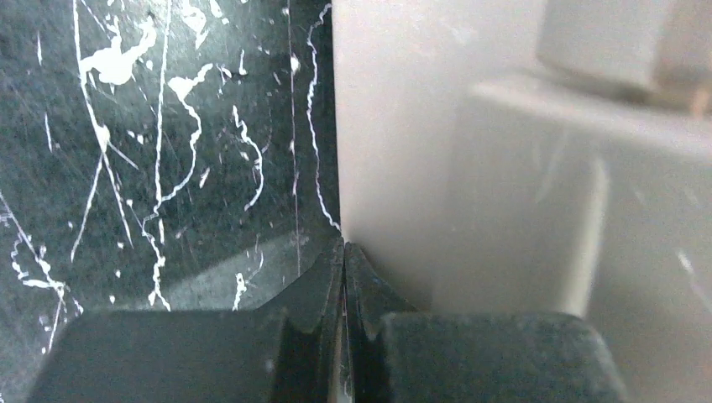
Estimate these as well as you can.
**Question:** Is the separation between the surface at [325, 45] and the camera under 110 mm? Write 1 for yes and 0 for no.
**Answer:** 0

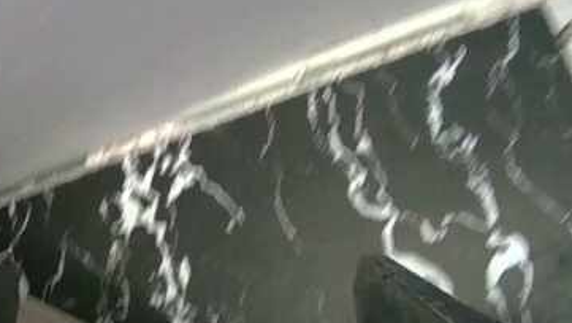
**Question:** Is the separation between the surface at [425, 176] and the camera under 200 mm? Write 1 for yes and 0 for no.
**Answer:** 0

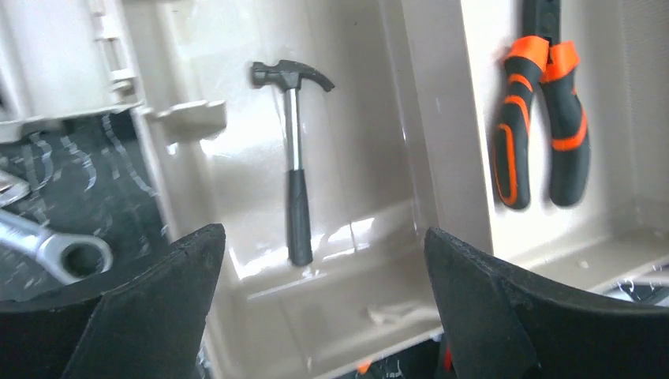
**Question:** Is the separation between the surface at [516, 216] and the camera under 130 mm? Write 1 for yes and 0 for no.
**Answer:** 0

